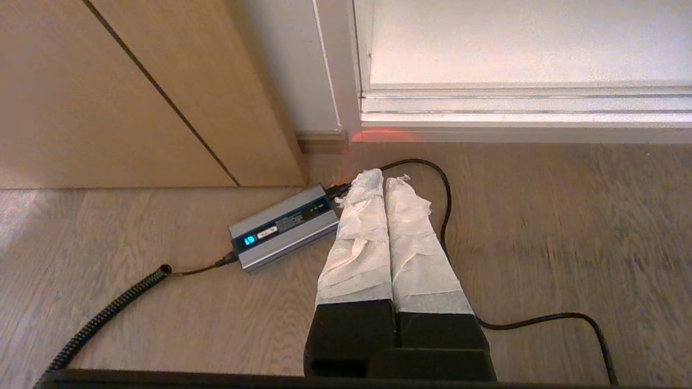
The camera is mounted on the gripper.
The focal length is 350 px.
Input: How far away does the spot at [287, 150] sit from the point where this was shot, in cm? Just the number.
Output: 69.0
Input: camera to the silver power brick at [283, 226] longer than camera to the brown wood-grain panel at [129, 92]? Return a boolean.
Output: True
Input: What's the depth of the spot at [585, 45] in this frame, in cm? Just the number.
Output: 83.6
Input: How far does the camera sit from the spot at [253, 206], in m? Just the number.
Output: 0.843
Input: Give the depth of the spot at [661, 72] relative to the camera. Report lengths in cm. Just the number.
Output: 78.3
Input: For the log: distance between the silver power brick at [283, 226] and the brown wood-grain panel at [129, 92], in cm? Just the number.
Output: 36.9
